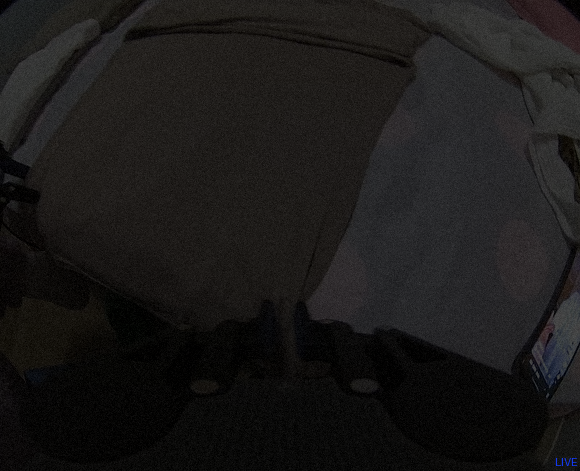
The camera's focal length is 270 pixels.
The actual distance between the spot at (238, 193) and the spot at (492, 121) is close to 0.271 meters.
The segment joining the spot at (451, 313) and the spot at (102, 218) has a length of 0.281 meters.
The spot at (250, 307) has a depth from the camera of 0.169 meters.
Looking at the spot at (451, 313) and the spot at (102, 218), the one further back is the spot at (102, 218).
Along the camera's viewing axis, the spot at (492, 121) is 0.206 meters out.
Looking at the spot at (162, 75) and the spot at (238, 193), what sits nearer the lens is the spot at (238, 193).
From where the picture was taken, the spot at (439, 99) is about 0.214 meters away.
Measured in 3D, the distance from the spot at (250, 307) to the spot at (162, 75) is 0.258 meters.
